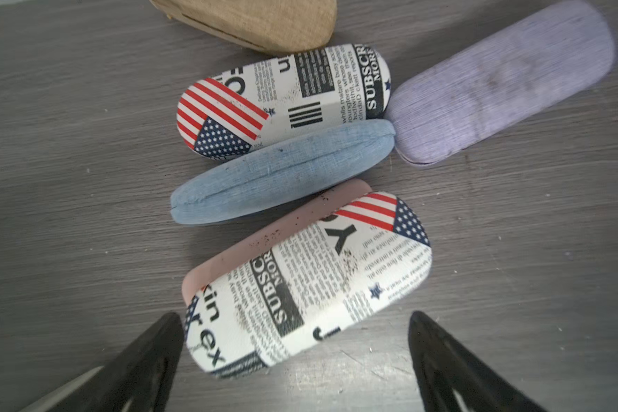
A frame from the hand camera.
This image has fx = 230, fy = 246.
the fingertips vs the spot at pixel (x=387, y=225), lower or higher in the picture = Lower
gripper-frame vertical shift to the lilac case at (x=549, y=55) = Up 9.6 centimeters
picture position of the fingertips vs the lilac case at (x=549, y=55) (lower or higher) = Lower
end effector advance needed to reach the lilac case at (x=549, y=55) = 11.5 centimeters
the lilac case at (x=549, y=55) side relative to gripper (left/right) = Right
